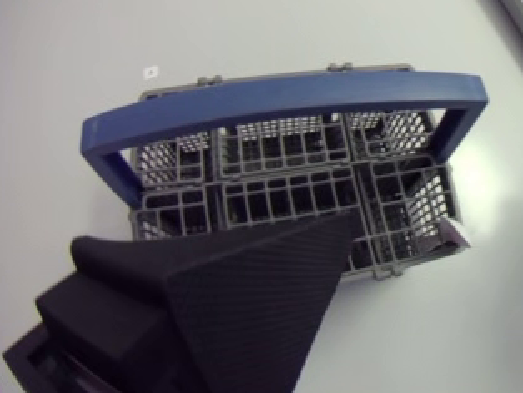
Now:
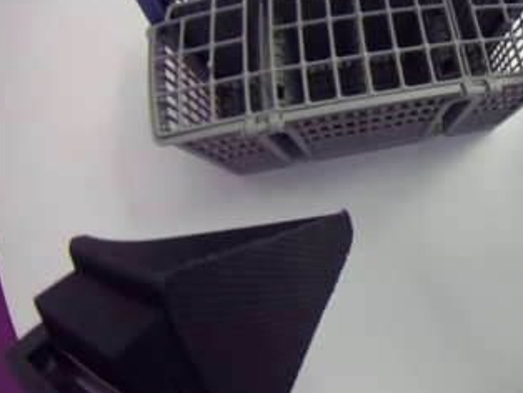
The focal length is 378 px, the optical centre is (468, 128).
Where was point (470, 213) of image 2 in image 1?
[393, 335]
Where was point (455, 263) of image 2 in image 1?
[384, 373]
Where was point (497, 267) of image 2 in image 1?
[418, 374]
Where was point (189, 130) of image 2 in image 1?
hidden
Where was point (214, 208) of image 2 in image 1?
hidden
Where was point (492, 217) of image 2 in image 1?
[411, 336]
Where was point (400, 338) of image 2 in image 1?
out of view
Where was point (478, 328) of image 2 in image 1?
out of view
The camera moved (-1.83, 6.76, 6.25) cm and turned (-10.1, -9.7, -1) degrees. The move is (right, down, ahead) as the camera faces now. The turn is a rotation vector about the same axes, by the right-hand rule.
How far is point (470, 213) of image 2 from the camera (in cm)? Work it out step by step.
In image 1: (393, 335)
Lens distortion: too large to triangulate
Estimated depth ≈ 28.0 cm
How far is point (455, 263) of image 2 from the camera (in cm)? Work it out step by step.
In image 1: (384, 373)
Lens distortion: too large to triangulate
Estimated depth ≈ 26.7 cm
